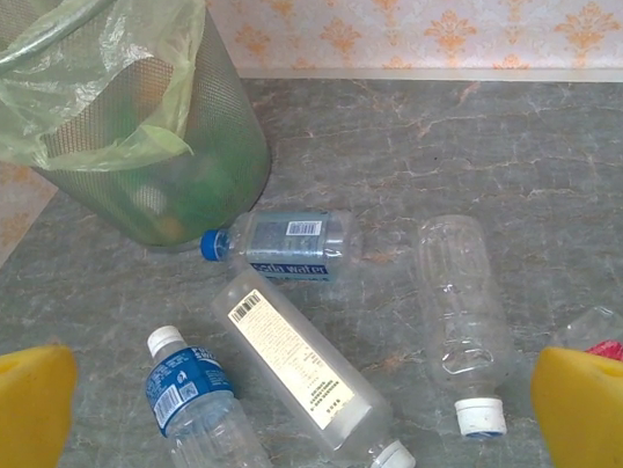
Wrist camera up/down from the gripper axis toward the blue-labelled bottle seen at (188, 388) = down
Wrist camera up/down from the gripper axis toward the long white-labelled bottle seen at (300, 371) = down
the blue-labelled bottle seen at (188, 388) left-right relation to gripper = left
the blue-capped bottle seen at (276, 240) L/R of the gripper = left
forward reach from the jaw tips to the blue-capped bottle seen at (276, 240) (m) = 0.293
viewer distance to the long white-labelled bottle seen at (300, 371) (m) = 0.340
remaining stroke from the gripper tips to the blue-labelled bottle seen at (188, 388) (m) = 0.186
hand lateral shift for the long white-labelled bottle seen at (300, 371) (m; use signs: + is right) = -0.003
